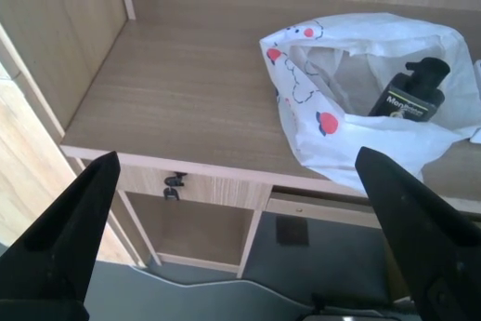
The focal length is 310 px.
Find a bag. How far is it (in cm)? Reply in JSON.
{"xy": [357, 88], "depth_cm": 51.1}
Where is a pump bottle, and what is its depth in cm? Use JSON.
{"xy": [410, 91], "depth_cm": 36.8}
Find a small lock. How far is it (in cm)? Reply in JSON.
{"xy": [173, 182], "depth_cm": 47.3}
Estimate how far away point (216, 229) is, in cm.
100.2
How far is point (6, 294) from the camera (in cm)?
7.1
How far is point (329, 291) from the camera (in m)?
1.021
